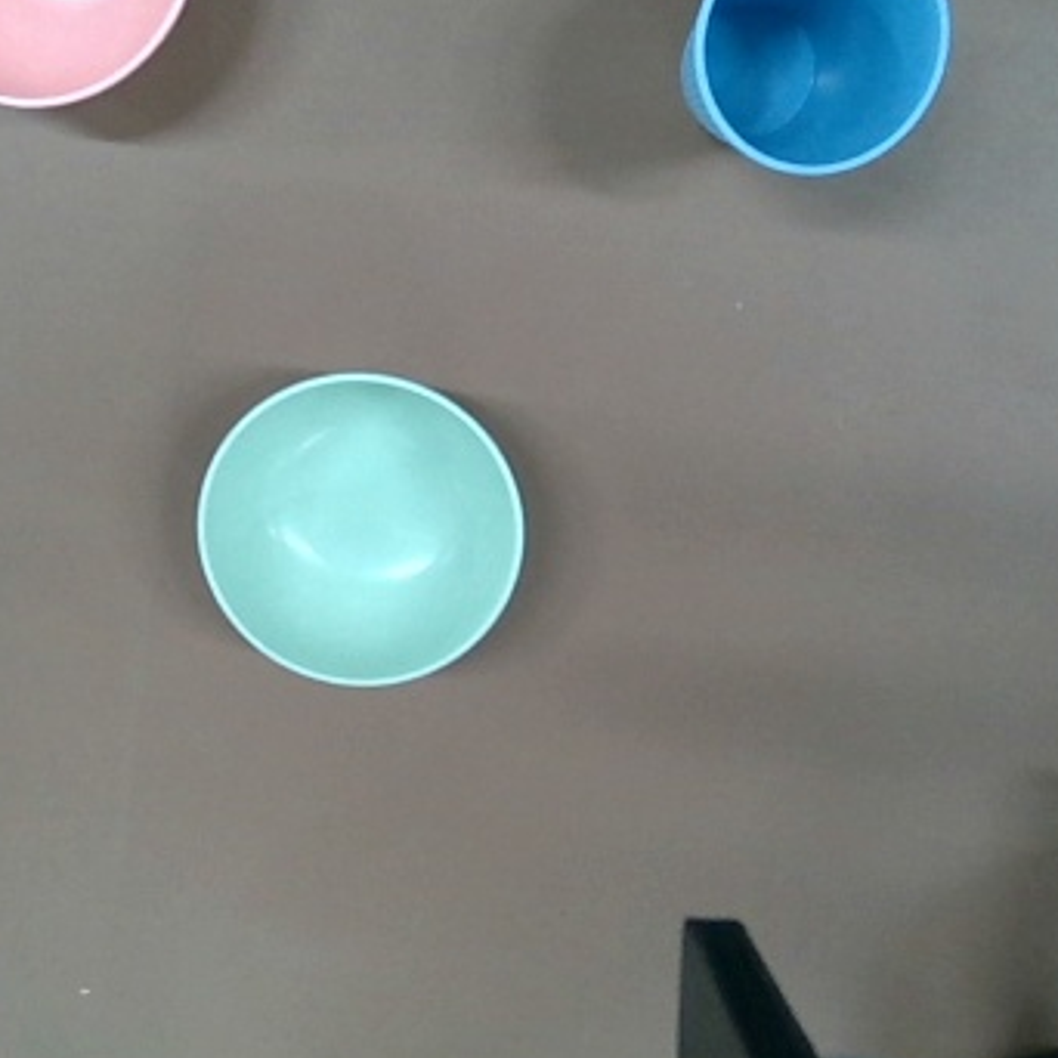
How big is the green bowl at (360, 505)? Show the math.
Real size ≈ 13.5 cm
Edge pixels: (199, 530), (521, 530)
Apparent size = 521 − 199 = 322 px
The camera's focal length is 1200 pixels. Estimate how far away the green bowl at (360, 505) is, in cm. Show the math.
Depth = focal length × real size / apparent size = 1200 × 13.5 / 322 = 50.3 cm
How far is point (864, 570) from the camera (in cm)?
54.7
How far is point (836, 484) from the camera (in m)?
0.536
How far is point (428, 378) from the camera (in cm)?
53.1
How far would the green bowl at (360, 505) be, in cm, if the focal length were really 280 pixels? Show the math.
Depth = focal length × real size / apparent size = 280 × 13.5 / 322 = 11.7 cm
